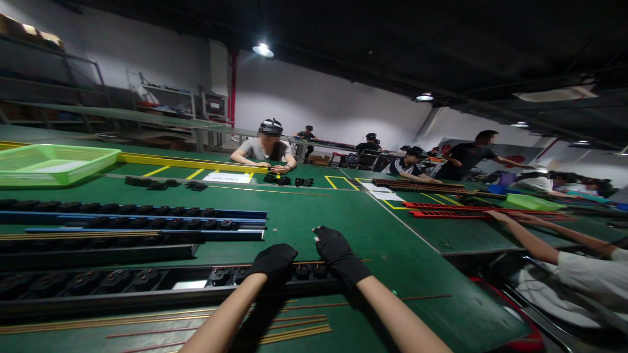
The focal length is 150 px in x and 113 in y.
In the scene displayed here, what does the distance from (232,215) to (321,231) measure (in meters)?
0.335

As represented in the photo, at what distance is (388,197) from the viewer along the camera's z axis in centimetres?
106.1

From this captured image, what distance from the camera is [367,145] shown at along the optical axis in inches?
142.90

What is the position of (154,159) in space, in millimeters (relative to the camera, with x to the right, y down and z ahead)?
(-870, -113, 817)

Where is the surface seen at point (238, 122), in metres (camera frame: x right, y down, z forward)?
(-3.205, -2.866, 6.202)

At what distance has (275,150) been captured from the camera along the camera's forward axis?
149.3 centimetres

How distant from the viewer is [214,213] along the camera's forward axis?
52.0 centimetres

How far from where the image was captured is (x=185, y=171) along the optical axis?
123.9 cm

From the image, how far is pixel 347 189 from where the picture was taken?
1078 millimetres

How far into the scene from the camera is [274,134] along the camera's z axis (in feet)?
4.505

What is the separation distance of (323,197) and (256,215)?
17.04 inches

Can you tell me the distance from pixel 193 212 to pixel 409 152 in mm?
2263

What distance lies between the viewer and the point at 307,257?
1.491 ft

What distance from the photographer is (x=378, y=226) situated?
26.80 inches

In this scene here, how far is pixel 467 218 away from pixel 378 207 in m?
0.626

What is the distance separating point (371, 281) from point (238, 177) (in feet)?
2.998

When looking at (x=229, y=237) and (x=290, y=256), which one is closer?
(x=290, y=256)

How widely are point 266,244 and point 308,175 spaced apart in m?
0.793

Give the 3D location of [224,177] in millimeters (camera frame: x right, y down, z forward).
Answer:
(-555, 17, 913)
